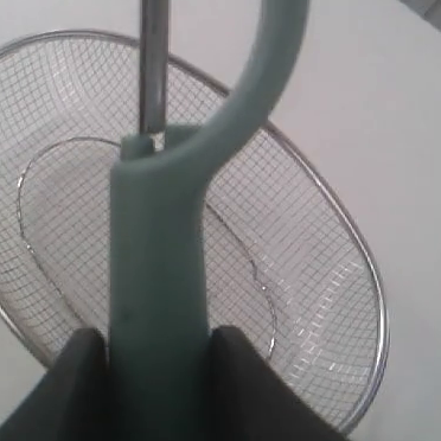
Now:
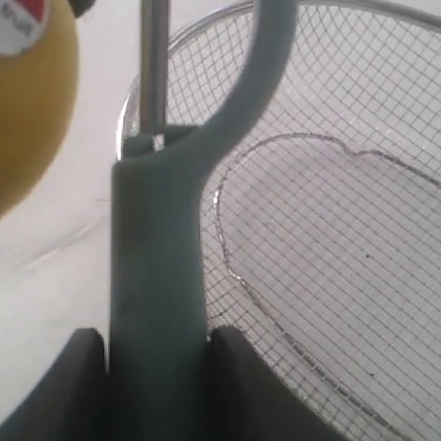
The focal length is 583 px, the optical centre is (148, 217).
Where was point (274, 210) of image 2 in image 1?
[64, 195]
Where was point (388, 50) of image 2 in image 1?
hidden
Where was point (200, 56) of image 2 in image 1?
[14, 68]
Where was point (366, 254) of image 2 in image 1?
hidden
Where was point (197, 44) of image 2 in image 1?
[11, 59]
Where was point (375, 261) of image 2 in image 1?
hidden
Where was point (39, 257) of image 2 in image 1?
out of view
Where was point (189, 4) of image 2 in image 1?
[17, 15]
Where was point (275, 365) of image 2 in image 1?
[46, 311]
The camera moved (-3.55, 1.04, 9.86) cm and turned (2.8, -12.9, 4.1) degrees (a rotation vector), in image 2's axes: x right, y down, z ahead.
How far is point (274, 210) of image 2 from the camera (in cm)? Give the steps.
In image 1: (64, 195)
Lens distortion: small
With the camera's turn undone = (64, 195) rotated by (-2.8, 12.9, -4.1) degrees = (196, 225)
Parallax in x = 196 - 274 = -78 px
Pixels from centre = 196 - 148 = 48 px
Depth = (focal length × move right - pixels from centre × move ahead) / parallax = (583 × (-3.55) - 48 × 9.86) / (-78) = (-2069.65 - 473.28) / (-78) = -2542.93 / (-78) = 32.6 cm
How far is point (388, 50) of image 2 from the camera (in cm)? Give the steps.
In image 1: hidden, so can't triangulate
Depth by eye ≈ 32.2 cm
